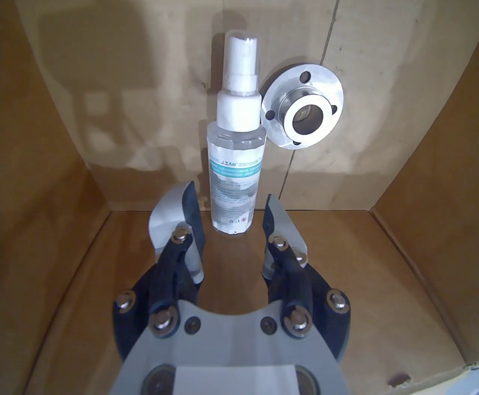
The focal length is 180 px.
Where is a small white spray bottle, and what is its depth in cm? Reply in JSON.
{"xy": [237, 139], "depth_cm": 10.6}
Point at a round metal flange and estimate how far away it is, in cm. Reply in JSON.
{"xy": [301, 107], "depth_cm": 10.6}
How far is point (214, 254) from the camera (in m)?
0.15
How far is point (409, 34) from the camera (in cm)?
9.5
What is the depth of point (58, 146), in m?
0.12
